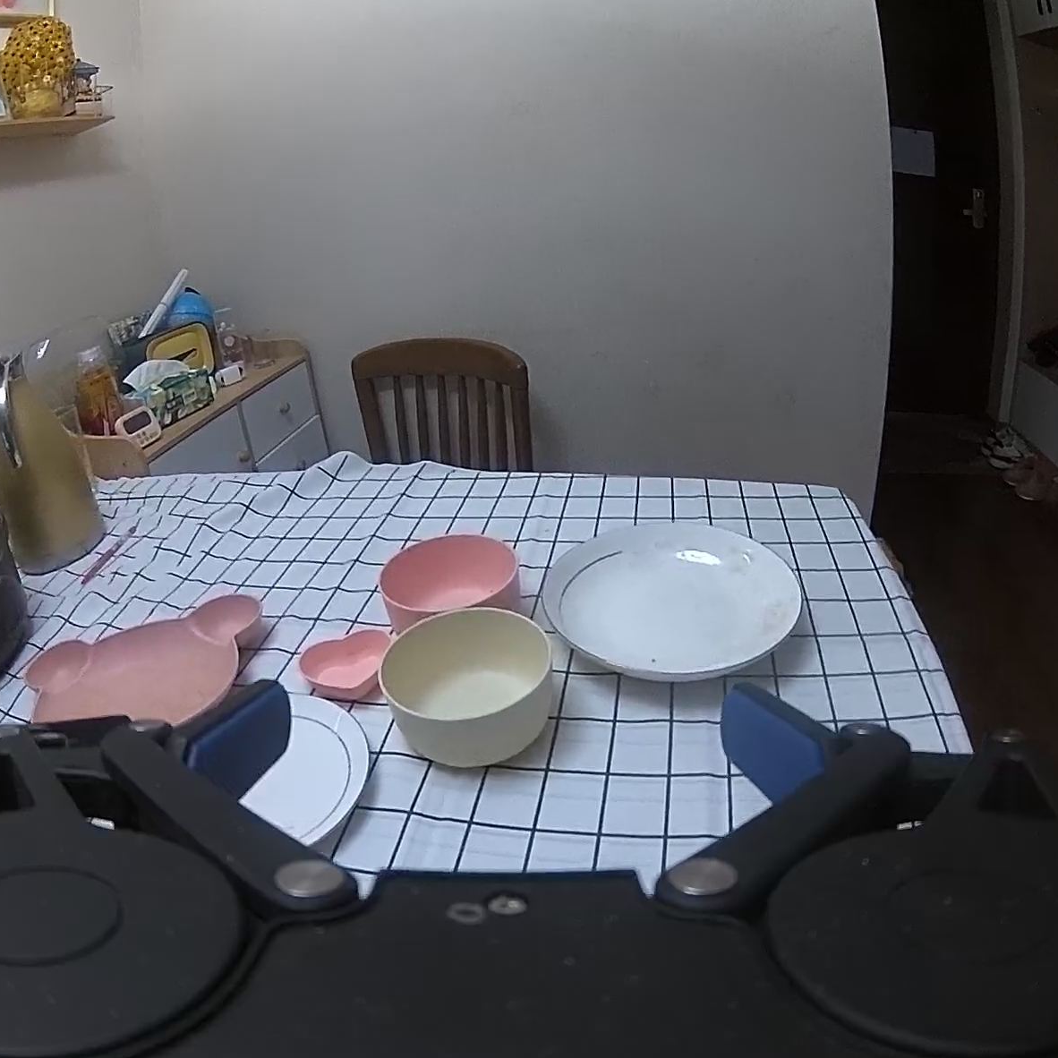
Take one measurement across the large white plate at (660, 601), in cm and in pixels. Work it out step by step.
True span ≈ 20.2 cm
Edge pixels: (543, 602), (801, 602)
Span in the image = 801 - 543 = 258 px
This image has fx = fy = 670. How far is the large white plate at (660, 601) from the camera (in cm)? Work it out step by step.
Depth = focal length × true span / span in the image = 670 × 20.2 / 258 = 52.5 cm
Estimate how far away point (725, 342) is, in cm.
128.2
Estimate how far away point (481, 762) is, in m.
0.403
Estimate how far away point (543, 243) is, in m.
1.260
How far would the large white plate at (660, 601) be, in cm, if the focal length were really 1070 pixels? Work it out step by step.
Depth = focal length × true span / span in the image = 1070 × 20.2 / 258 = 83.8 cm
